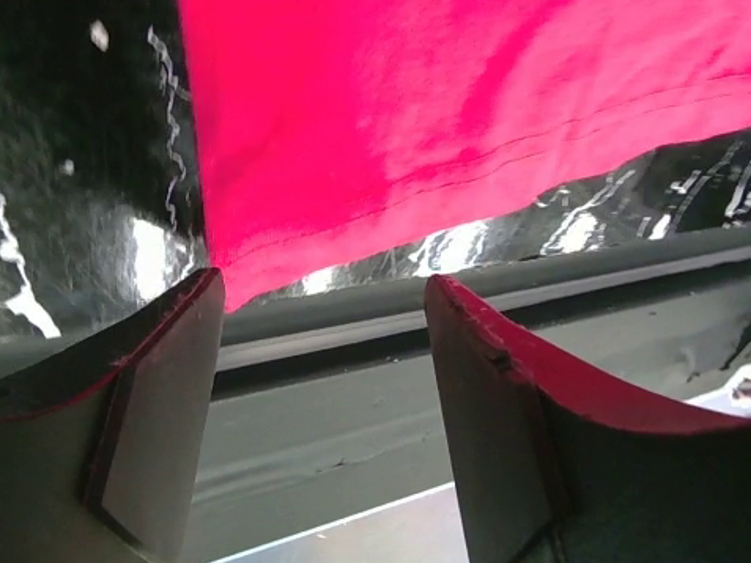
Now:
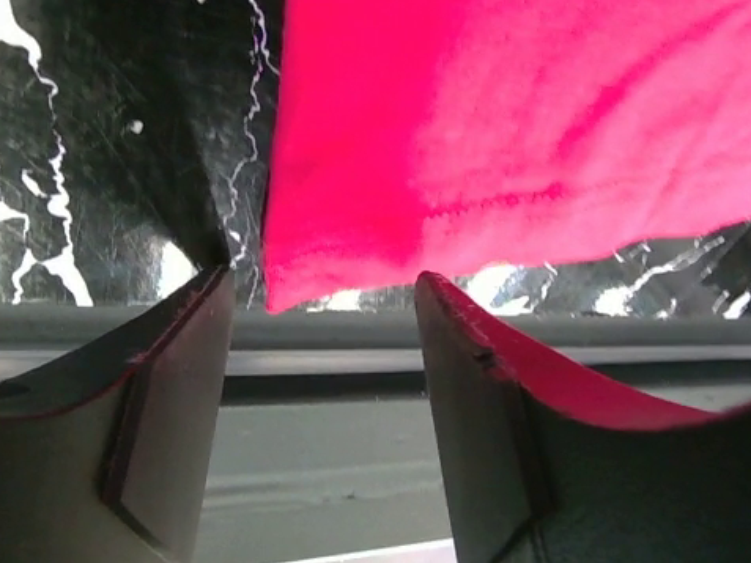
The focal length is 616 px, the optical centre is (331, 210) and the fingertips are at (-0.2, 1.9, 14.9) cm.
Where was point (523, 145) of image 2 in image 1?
[429, 121]
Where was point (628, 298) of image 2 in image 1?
[559, 237]
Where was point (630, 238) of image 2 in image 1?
[546, 185]
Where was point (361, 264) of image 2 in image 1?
[304, 253]
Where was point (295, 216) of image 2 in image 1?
[233, 221]
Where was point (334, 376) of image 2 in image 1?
[309, 355]
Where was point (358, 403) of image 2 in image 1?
[335, 376]
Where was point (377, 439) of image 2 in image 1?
[357, 406]
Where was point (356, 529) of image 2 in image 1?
[351, 492]
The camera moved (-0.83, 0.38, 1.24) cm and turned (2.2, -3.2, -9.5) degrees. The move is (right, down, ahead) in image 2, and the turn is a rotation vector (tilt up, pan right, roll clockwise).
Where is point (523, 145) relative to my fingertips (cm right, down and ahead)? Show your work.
In image 1: (429, 121)
Lens distortion: small
Corrected for the turn = (429, 121) rotated by (-2.2, 3.2, 9.5) degrees = (476, 164)
Shift in x = 476 - 523 = -47 px
Pixels from centre = 476 - 331 = 145 px
Depth = (focal length × move right - pixels from centre × move ahead) / shift = (616 × (-0.83) - 145 × 1.24) / (-47) = (-511.28 - 179.8) / (-47) = -691.08 / (-47) = 14.7 cm
Right of the camera = (x - centre x) × depth / focal length = (523 - 331) × 14.7 / 616 = 4.6 cm
Down from the camera = (y - centre y) × depth / focal length = (145 - 210) × 14.7 / 616 = -1.6 cm
From the fingertips = (right, down, depth) - fingertips = (4.6, -1.6, 14.7) - (-0.2, 1.9, 14.9) = (4.8, -3.5, -0.2) cm
Between the fingers? no
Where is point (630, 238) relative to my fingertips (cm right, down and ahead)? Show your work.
In image 1: (546, 185)
Lens distortion: small
Corrected for the turn = (546, 185) rotated by (-2.2, 3.2, 9.5) degrees = (585, 248)
Shift in x = 585 - 630 = -45 px
Pixels from centre = 585 - 331 = 254 px
Depth = (focal length × move right - pixels from centre × move ahead) / shift = (616 × (-0.83) - 254 × 1.24) / (-45) = (-511.28 - 314.96) / (-45) = -826.24 / (-45) = 18.4 cm
Right of the camera = (x - centre x) × depth / focal length = (630 - 331) × 18.4 / 616 = 8.9 cm
Down from the camera = (y - centre y) × depth / focal length = (238 - 210) × 18.4 / 616 = 0.8 cm
From the fingertips = (right, down, depth) - fingertips = (8.9, 0.8, 18.4) - (-0.2, 1.9, 14.9) = (9.1, -1.1, 3.5) cm
Between the fingers? no
